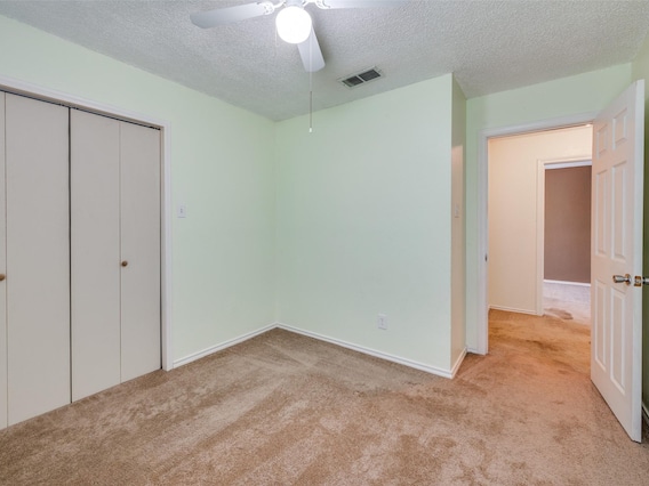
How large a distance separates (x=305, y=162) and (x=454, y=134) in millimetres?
1467

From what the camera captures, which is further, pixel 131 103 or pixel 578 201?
pixel 578 201

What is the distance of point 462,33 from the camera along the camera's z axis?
76.4 inches

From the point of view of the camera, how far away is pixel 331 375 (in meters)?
2.50

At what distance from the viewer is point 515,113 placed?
2.76 meters

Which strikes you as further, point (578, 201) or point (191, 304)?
point (578, 201)

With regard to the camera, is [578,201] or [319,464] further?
[578,201]

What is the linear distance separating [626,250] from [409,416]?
5.26 feet

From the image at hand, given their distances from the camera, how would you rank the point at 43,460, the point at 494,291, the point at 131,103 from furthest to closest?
the point at 494,291, the point at 131,103, the point at 43,460

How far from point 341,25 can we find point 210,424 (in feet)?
8.31

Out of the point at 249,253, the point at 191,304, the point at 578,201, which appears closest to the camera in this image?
the point at 191,304

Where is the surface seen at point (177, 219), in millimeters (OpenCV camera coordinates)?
(-1265, -201, 2563)

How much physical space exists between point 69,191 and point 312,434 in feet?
7.33

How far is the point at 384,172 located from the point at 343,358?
5.67ft

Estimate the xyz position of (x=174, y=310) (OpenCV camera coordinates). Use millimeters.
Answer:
(-1289, 580, 2550)

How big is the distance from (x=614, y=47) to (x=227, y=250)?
3.31m

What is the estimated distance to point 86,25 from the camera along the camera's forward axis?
1.76 metres

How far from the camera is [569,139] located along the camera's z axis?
4100 millimetres

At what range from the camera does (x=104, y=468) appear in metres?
1.49

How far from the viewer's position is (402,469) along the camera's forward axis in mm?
1551

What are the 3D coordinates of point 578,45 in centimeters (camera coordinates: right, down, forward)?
(165, -130, 210)

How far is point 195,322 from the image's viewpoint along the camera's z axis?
272 cm

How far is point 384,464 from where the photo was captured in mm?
1578
